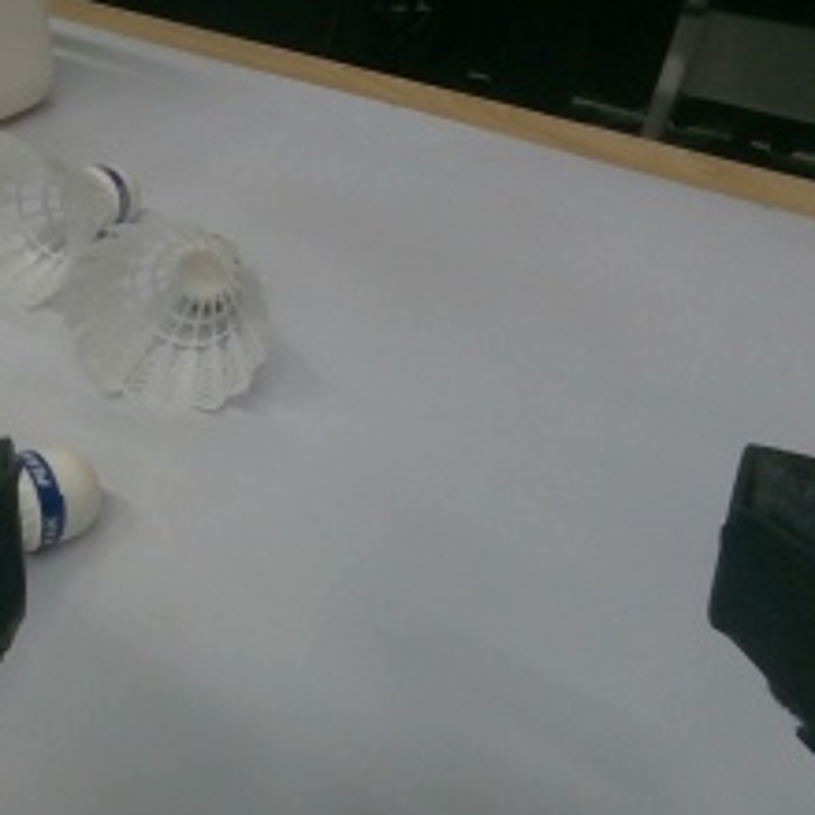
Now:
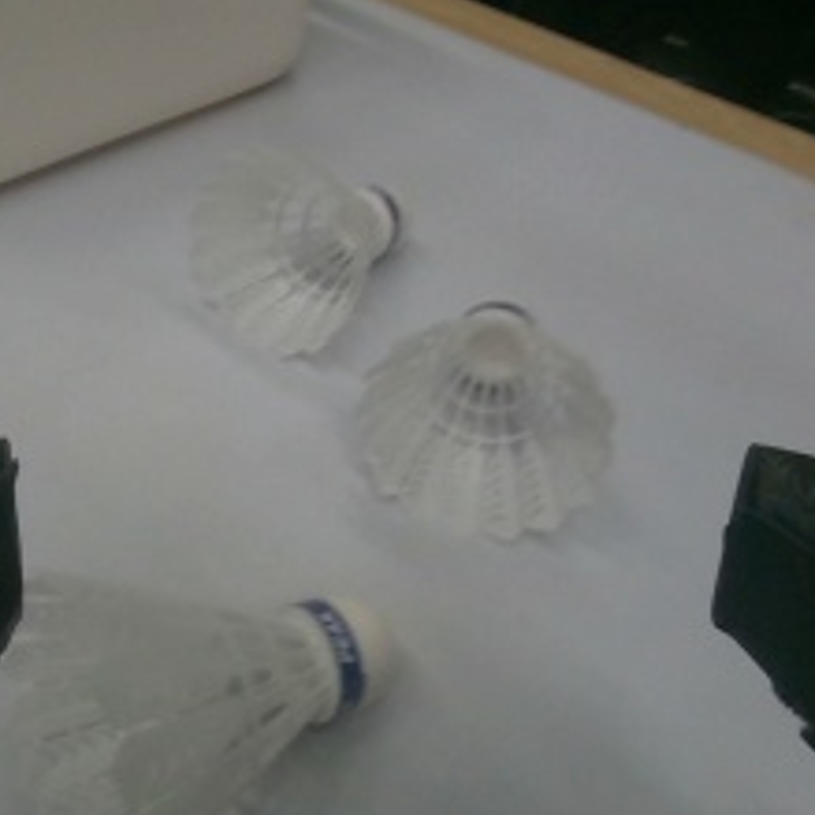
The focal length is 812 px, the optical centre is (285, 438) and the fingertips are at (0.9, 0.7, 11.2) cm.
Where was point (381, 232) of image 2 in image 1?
[109, 200]
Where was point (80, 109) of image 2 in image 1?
out of view
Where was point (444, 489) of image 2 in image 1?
[164, 383]
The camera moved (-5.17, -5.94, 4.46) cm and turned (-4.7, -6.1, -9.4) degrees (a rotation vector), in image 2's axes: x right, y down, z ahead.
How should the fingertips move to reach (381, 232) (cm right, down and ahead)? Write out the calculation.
Match in image 1: (109, 200)
Lens distortion: small
Without the rotation = (109, 200) rotated by (4.7, 6.1, 9.4) degrees = (241, 111)
Shift in x = 241 - 381 = -140 px
Pixels from centre = 241 - 285 = -44 px
Depth = (focal length * move right - pixels from centre * move ahead) / shift = (812 * (-5.17) - (-44) * 4.46) / (-140) = (-4198.04 - (-196.24)) / (-140) = -4001.8 / (-140) = 28.6 cm
Right of the camera = (x - centre x) * depth / focal length = (381 - 285) * 28.6 / 812 = 3.4 cm
Down from the camera = (y - centre y) * depth / focal length = (232 - 438) * 28.6 / 812 = -7.3 cm
From the fingertips = (right, down, depth) - fingertips = (3.4, -7.3, 28.6) - (0.9, 0.7, 11.2) = (2.5, -8.0, 17.4) cm
Between the fingers? no
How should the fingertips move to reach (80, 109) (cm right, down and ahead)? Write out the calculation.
Match in image 1: out of view, so can't triangulate
Depth ≈ 30.4 cm
Right of the camera = (x - centre x) * depth / focal length = (80 - 285) * 30.4 / 812 = -7.7 cm
Down from the camera = (y - centre y) * depth / focal length = (109 - 438) * 30.4 / 812 = -12.3 cm
From the fingertips = (right, down, depth) - fingertips = (-7.7, -12.3, 30.4) - (0.9, 0.7, 11.2) = (-8.6, -13.0, 19.2) cm
Between the fingers? no
